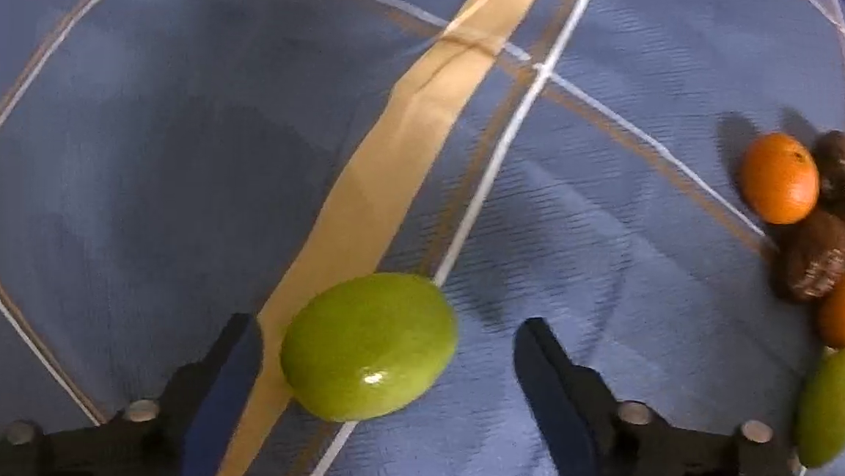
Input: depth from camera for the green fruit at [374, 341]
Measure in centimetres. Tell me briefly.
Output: It's about 10.5 centimetres away.
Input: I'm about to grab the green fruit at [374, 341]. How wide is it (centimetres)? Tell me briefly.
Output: It measures about 4.7 centimetres.
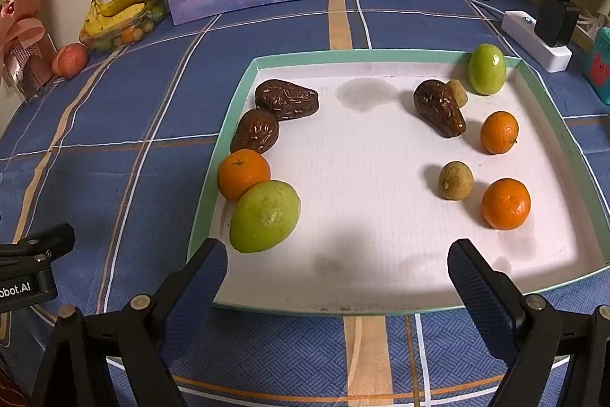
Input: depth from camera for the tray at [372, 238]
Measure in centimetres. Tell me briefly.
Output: It's about 18.6 centimetres away.
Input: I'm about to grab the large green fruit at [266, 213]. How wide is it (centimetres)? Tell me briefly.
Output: It measures about 3.8 centimetres.
